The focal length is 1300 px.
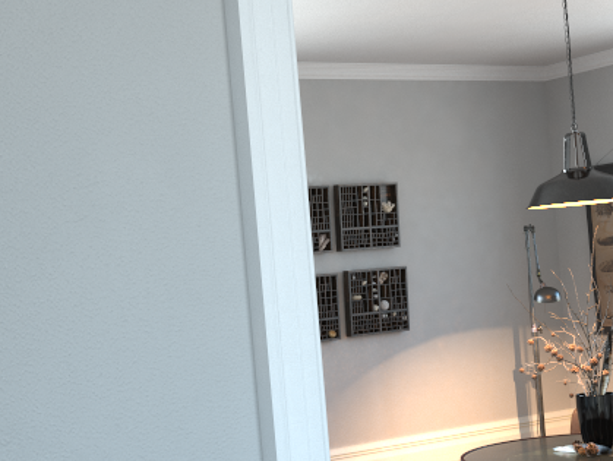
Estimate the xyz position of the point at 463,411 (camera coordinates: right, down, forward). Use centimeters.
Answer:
(103, 120, 865)

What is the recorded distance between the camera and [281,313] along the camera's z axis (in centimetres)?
222

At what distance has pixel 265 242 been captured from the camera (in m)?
2.19

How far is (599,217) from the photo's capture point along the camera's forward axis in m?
8.90

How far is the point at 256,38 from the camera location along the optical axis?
2.24 metres

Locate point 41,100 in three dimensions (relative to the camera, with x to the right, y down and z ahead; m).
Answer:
(-0.41, -0.20, 2.02)

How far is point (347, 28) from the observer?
7087mm

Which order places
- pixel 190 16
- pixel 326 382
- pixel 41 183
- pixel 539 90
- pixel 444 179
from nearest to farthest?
pixel 41 183 → pixel 190 16 → pixel 326 382 → pixel 444 179 → pixel 539 90

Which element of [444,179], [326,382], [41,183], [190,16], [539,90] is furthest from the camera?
[539,90]

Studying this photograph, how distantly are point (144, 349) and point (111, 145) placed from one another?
1.09 ft

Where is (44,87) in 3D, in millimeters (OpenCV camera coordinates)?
(-411, -225, 2027)

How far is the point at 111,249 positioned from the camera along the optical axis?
81.6 inches

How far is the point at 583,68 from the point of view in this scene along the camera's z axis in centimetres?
899

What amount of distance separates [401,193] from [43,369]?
6.60 m

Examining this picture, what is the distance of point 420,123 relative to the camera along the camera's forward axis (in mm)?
8629

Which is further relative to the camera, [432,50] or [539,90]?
[539,90]

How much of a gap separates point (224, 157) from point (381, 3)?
4.46 m

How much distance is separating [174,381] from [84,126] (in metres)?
0.44

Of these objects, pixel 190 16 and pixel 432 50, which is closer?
pixel 190 16

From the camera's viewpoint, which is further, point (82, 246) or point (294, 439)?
point (294, 439)

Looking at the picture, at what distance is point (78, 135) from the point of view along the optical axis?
2055 mm

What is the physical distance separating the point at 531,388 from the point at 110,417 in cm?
726

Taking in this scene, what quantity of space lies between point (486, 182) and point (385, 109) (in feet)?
3.13
